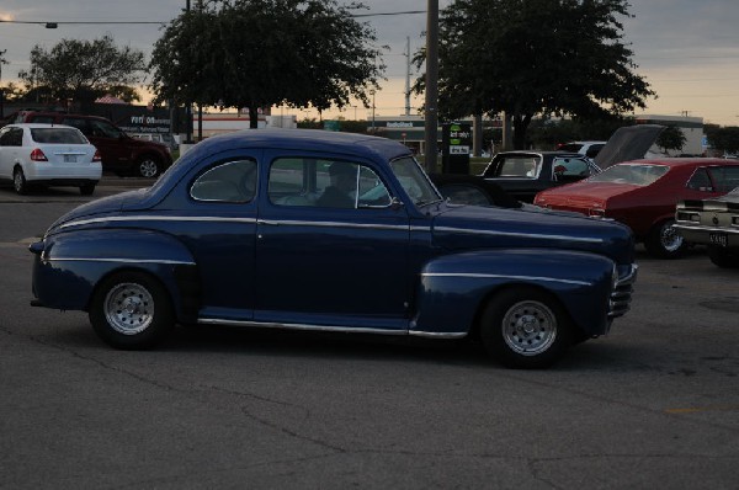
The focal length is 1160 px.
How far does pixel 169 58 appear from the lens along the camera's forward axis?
37219 mm

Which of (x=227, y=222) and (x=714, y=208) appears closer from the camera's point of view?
(x=227, y=222)

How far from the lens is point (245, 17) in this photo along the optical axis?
3606 cm

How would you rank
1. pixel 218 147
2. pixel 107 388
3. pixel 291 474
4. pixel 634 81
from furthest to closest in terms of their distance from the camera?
pixel 634 81
pixel 218 147
pixel 107 388
pixel 291 474

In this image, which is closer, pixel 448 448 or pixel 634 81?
pixel 448 448

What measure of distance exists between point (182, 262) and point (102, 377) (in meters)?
1.18

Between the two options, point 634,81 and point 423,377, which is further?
point 634,81

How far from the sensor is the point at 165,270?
8.83 m

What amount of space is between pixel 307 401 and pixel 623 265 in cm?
304

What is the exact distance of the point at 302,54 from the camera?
37656 millimetres

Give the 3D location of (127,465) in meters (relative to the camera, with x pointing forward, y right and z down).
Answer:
(5.87, -1.22, 1.12)

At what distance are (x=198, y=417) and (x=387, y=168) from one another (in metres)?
2.81

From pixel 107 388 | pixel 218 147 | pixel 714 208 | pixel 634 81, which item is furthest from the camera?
pixel 634 81

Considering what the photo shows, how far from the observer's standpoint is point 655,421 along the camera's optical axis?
704cm

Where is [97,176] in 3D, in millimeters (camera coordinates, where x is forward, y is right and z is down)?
(26625, -6225, -1567)

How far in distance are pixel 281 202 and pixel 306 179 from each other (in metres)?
0.26

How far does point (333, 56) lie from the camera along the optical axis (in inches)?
1490

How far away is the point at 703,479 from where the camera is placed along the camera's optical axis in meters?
5.82

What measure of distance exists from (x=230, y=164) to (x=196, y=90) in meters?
28.8

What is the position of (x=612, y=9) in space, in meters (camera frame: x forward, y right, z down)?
(40.81, 8.55, -8.29)

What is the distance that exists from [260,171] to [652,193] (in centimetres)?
975

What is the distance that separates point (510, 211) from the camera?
30.2 ft

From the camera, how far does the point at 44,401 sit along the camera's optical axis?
7.24m
